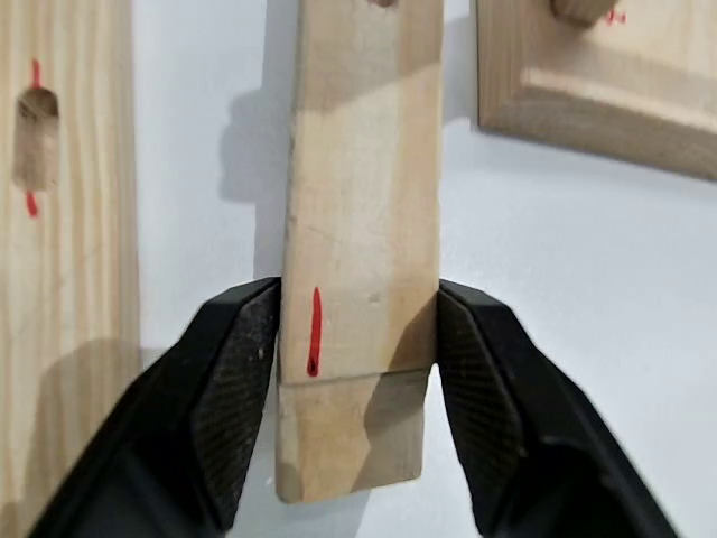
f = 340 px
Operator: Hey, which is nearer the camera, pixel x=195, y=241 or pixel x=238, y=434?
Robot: Comparing pixel x=195, y=241 with pixel x=238, y=434, the nearer to the camera is pixel x=238, y=434.
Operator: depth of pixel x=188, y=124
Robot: Pixel x=188, y=124 is at a depth of 12.5 centimeters.
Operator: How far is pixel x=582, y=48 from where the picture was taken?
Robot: The depth of pixel x=582, y=48 is 12.6 centimeters.
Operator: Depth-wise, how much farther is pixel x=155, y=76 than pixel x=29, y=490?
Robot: How much farther pixel x=155, y=76 is than pixel x=29, y=490 from the camera: 4.3 centimeters.
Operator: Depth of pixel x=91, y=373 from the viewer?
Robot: From the viewpoint of this photo, pixel x=91, y=373 is 9.0 centimeters away.
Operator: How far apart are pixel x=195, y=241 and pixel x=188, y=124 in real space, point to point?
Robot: The direct distance between pixel x=195, y=241 and pixel x=188, y=124 works out to 4.4 centimeters.
